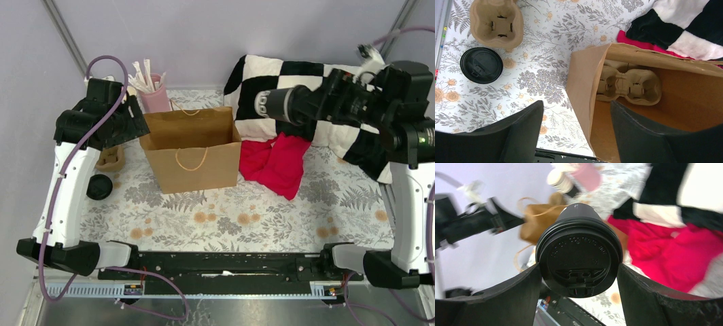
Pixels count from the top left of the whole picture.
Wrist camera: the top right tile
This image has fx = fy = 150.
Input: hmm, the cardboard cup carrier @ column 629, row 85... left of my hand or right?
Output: right
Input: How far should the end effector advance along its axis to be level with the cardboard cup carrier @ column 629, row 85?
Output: 0.190 meters
